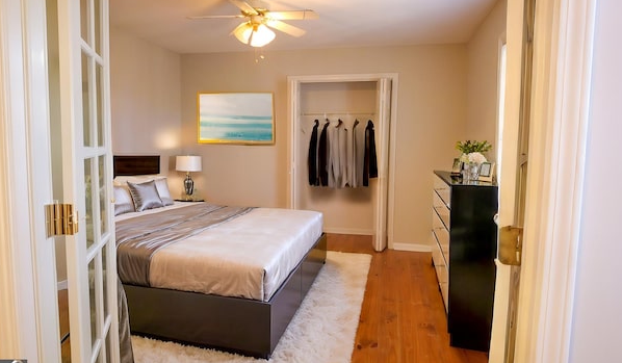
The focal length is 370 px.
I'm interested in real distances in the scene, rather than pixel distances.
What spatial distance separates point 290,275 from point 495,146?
1.98 m

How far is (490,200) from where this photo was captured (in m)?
2.37

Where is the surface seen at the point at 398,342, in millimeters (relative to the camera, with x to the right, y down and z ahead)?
(578, 1063, 2450)

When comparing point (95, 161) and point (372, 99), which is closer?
point (95, 161)

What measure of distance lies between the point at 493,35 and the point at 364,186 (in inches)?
95.2

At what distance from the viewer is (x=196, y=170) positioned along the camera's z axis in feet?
16.5

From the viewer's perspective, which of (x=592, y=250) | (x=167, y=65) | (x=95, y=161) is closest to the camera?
(x=592, y=250)

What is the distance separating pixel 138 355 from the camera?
7.23ft

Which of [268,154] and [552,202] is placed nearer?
[552,202]

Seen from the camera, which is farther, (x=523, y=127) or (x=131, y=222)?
(x=131, y=222)

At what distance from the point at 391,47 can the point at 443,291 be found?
3079 millimetres

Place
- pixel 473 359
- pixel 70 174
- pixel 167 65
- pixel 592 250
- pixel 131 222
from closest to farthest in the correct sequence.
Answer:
pixel 592 250, pixel 70 174, pixel 473 359, pixel 131 222, pixel 167 65

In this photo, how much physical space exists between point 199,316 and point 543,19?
7.28 ft

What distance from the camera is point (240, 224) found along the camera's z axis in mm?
3226

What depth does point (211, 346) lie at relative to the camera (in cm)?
229

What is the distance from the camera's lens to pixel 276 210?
392cm

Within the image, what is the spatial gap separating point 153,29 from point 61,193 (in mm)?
3707

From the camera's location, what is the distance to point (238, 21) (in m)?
3.89

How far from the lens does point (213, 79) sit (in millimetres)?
5283

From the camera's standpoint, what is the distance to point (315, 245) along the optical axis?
11.6 feet

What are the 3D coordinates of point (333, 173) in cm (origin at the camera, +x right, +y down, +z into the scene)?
(31, -11, 512)

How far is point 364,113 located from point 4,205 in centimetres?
470

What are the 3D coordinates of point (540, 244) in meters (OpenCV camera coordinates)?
(0.47, 0.13, 0.76)
